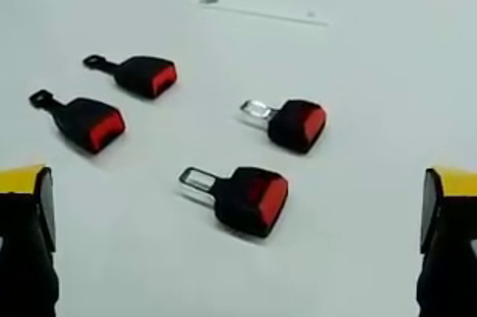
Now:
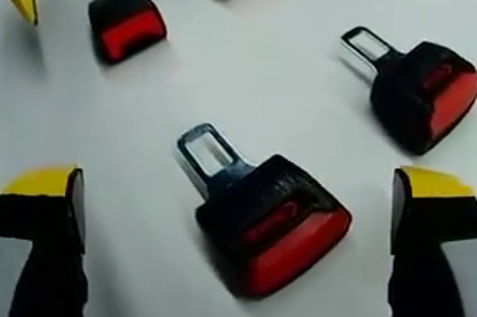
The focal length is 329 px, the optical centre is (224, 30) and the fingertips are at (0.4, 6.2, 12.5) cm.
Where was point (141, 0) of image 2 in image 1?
[103, 106]
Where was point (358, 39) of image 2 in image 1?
[249, 108]
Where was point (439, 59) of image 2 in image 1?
[299, 105]
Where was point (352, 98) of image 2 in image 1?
[257, 137]
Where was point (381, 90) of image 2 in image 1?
[273, 127]
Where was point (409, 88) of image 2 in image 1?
[289, 122]
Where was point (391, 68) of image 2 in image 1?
[274, 116]
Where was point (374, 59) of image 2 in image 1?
[262, 116]
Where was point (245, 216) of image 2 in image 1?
[242, 190]
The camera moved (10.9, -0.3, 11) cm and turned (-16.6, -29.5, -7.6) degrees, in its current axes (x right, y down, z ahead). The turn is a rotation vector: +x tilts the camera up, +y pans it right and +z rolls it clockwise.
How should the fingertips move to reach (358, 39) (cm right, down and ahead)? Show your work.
Same point in image 1: (249, 108)
Lens distortion: too large to triangulate
Estimated depth: about 19.3 cm
Right of the camera: about 8.3 cm
Down from the camera: about 0.6 cm
From the fingertips = (right, down, depth) - fingertips = (8.3, 0.6, 19.3) - (0.4, 6.2, 12.5) = (7.9, -5.6, 6.8) cm
Between the fingers? no
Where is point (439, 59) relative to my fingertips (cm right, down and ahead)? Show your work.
Same point in image 1: (299, 105)
Lens distortion: too large to triangulate
Estimated depth: about 13.9 cm
Right of the camera: about 10.7 cm
Down from the camera: about 1.5 cm
From the fingertips = (right, down, depth) - fingertips = (10.7, 1.5, 13.9) - (0.4, 6.2, 12.5) = (10.3, -4.7, 1.4) cm
Between the fingers? no
